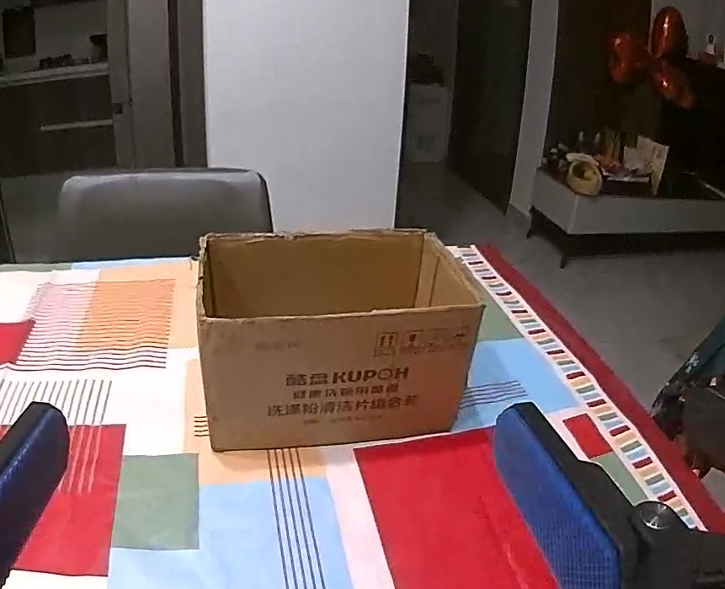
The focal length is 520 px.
the open brown cardboard box located at (338, 361) vs the surface at (688, 160) nearer: the open brown cardboard box located at (338, 361)
excess range of the surface at (453, 206) relative to the surface at (353, 226): 1.42 m
point-to-point distance the surface at (338, 105)–the open brown cardboard box located at (338, 361): 1.20 m
measured depth of the surface at (462, 427): 0.50 m
Euclidean distance the surface at (453, 206) to the surface at (462, 427): 2.70 m
the surface at (338, 105)/the surface at (498, 109) farther from lens: the surface at (498, 109)
